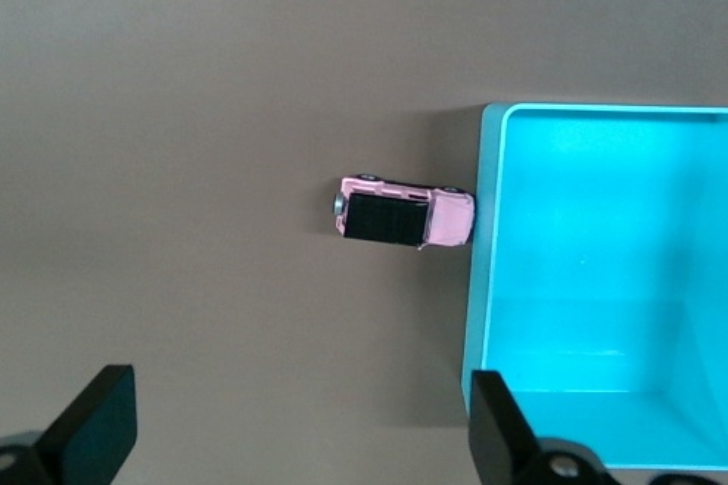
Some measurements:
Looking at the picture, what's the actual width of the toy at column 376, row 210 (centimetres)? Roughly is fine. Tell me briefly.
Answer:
5 cm wide.
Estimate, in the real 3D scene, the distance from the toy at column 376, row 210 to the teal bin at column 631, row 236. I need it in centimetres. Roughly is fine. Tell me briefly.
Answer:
Somewhere around 26 cm.
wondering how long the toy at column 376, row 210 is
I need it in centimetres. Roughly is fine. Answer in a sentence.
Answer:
I'd guess 13 cm.
